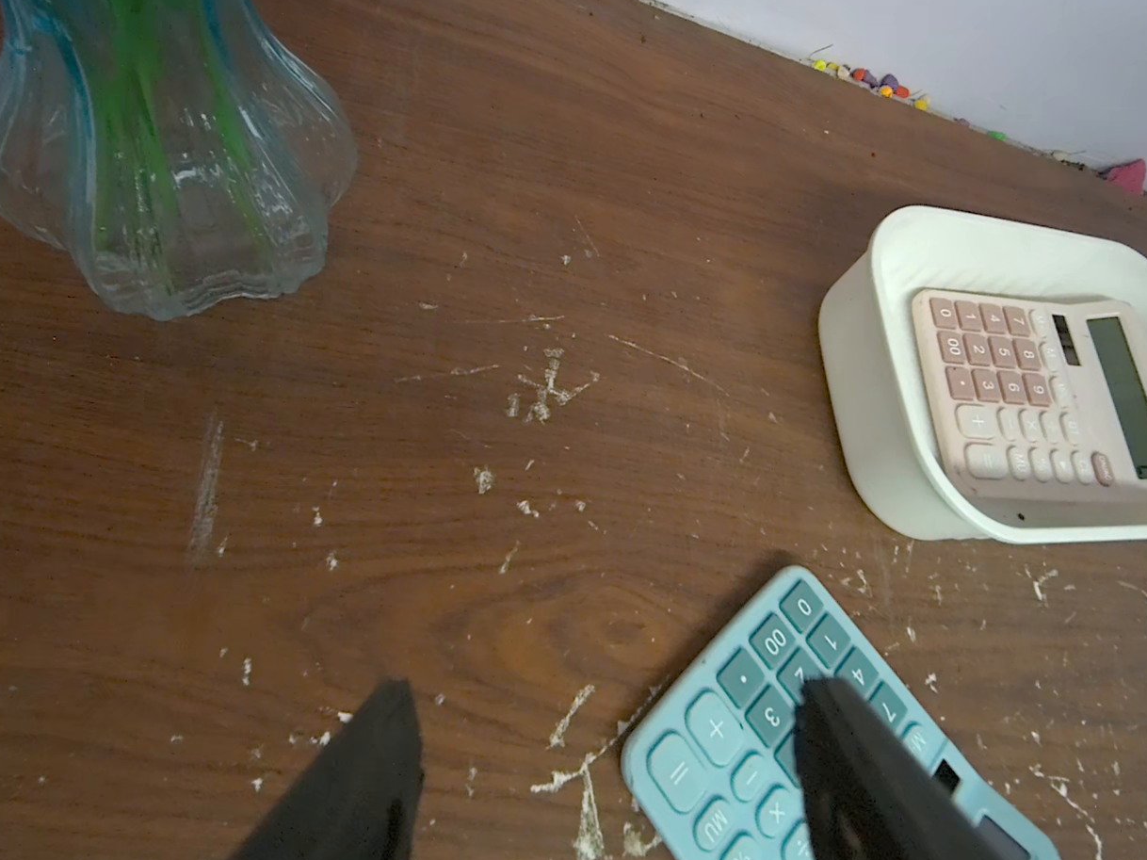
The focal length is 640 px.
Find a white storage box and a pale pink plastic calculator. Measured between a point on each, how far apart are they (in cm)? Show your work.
White storage box: pixel (937, 248), depth ≈ 36.0 cm
Pale pink plastic calculator: pixel (1050, 397), depth ≈ 36.8 cm
Gap across the image ≈ 10.6 cm
Depth gap = 36.8 - 36.0 = 0.8 cm
Total distance = √(gap across the image² + depth gap²) = √(10.6² + 0.8²) = 10.6 cm
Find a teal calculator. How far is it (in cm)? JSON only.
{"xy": [711, 750], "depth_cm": 24.4}
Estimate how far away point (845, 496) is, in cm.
33.2
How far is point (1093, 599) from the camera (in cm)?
36.2
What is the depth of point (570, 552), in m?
0.275
